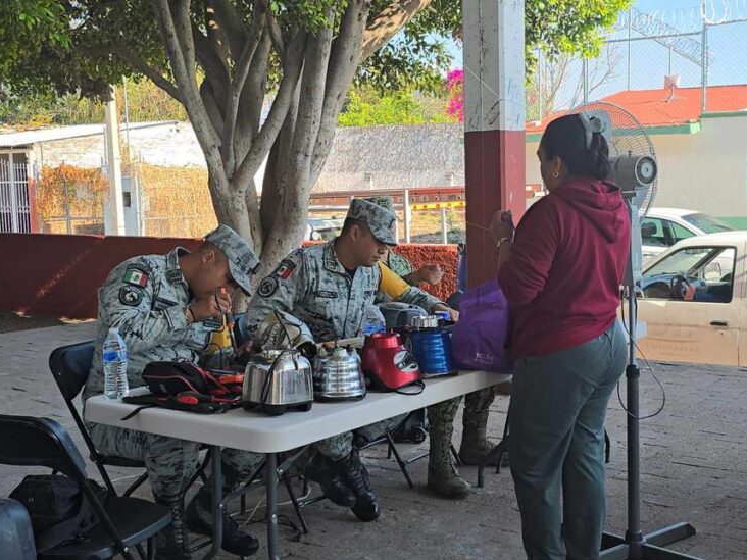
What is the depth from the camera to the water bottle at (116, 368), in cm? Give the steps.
Opposite edges: (113, 328), (116, 399)
True size parallel to the image plane: about 26.0 cm
Apparent size = sqrt((116 - 113)^2 + (399 - 328)^2) = 71 px
Focal length: about 1030 px
Depth = focal length * true size / apparent size = 1030 * 26.0 / 71 = 377.2 cm
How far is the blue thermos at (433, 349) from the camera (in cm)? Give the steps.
Opposite edges: (433, 314), (433, 377)
True size parallel to the image plane: about 24.4 cm
Apparent size = 377 - 314 = 63 px
Depth = focal length * true size / apparent size = 1030 * 24.4 / 63 = 398.9 cm
